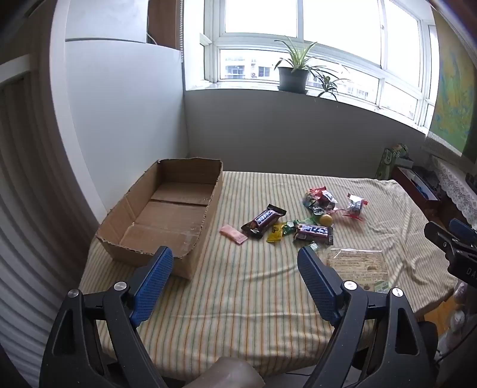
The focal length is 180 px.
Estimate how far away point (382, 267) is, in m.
0.201
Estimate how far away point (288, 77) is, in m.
0.660
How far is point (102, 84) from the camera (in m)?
0.243
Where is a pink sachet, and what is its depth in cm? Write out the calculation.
Location: (227, 231)
Edges: (222, 227), (244, 241)
Size in pixels = √((244 - 222)² + (241 - 227)²) = 26 px
Physical size ≈ 4.6 cm
Distance from the camera = focal length × physical size / size in pixels = 180 × 4.6 / 26 = 31.8 cm
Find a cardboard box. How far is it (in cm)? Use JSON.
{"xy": [169, 208], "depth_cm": 36.2}
